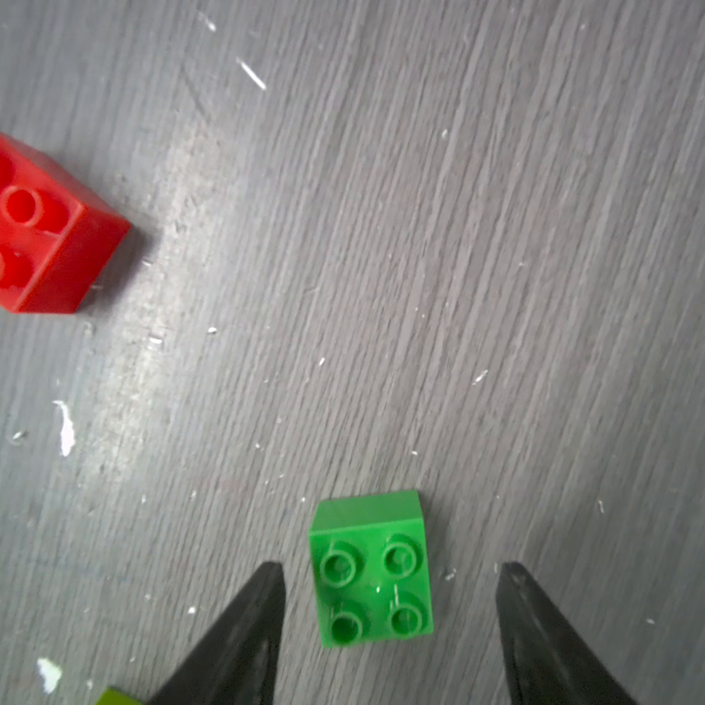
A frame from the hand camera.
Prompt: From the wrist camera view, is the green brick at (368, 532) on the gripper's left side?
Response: yes

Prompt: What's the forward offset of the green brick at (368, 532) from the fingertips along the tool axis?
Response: about 1.3 cm

